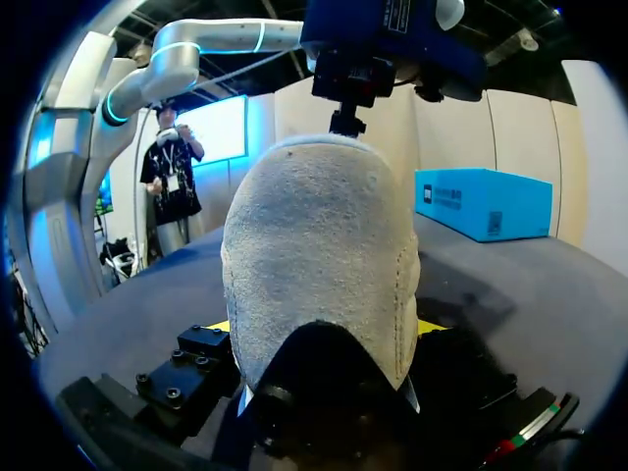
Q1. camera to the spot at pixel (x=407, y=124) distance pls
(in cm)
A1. It's about 157.4 cm away.

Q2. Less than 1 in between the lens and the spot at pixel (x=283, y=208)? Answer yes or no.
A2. no

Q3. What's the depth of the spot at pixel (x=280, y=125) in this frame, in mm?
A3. Approximately 1707 mm.

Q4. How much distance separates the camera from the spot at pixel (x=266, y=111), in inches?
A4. Somewhere near 66.5 in.

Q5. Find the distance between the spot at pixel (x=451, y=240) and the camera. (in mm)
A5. Its depth is about 340 mm.

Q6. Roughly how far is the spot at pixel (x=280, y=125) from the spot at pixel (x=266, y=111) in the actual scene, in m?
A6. I get 0.239 m.

